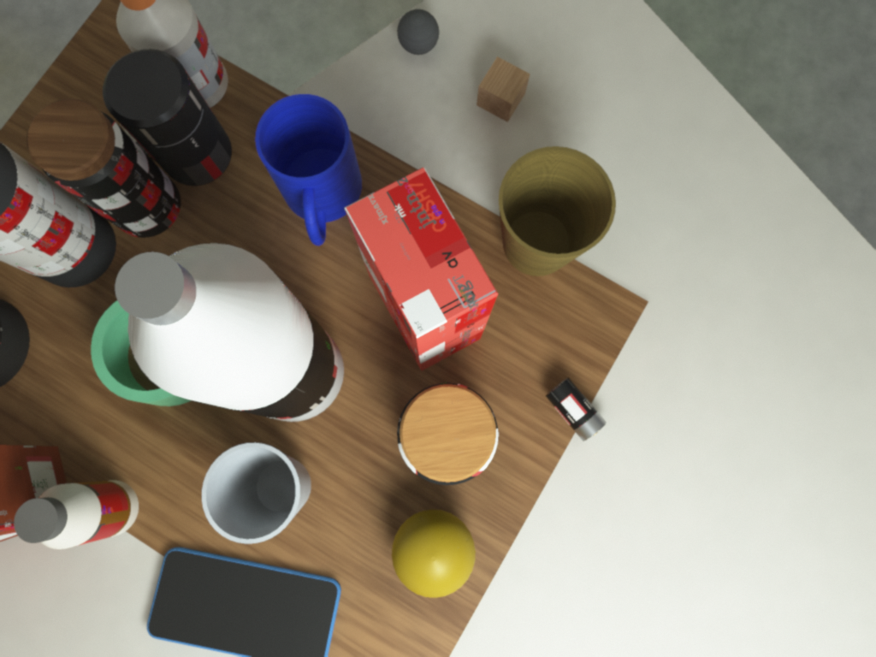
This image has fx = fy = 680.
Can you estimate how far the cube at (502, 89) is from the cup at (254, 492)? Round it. Straight line: 42 centimetres.
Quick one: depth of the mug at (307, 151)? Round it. I'd say 64 centimetres.
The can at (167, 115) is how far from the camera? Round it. Depth: 52 centimetres.
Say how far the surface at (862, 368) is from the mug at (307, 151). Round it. Roughly 54 centimetres in a straight line.
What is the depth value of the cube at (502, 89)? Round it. 62 centimetres, roughly.
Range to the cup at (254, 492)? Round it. Its depth is about 57 centimetres.
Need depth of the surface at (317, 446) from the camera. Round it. 59 centimetres, roughly.
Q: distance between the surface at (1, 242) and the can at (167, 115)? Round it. roughly 15 centimetres
